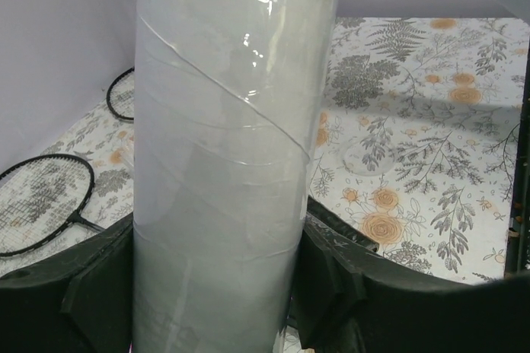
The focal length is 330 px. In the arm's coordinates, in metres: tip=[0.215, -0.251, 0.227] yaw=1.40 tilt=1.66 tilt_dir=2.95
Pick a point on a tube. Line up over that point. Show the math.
Tube: pixel (228, 156)
Going straight down, the gripper lands at: (220, 215)
Gap right in the image ≈ 0.018 m
Gap up in the image ≈ -0.029 m (measured in the arm's xy plane; from this camera angle, the point appears above the landing spot)
Image right, in the arm's axes = (cos(yaw), sin(yaw)) = (cos(1.40), sin(1.40)) = (0.170, 0.985)
Image up, in the arm's axes = (-sin(yaw), cos(yaw)) = (-0.985, 0.170)
Move = gap right × image right + gap up × image up = 0.018 × (0.170, 0.985) + (-0.029) × (-0.985, 0.170) = (0.032, 0.013) m
Target = tip + move = (0.215, -0.251) + (0.032, 0.013) = (0.247, -0.238) m
Distance to move = √(0.032² + 0.013²) = 0.035 m
Lined up before the move (within 0.02 m)? 0.035 ≥ 0.02, so no
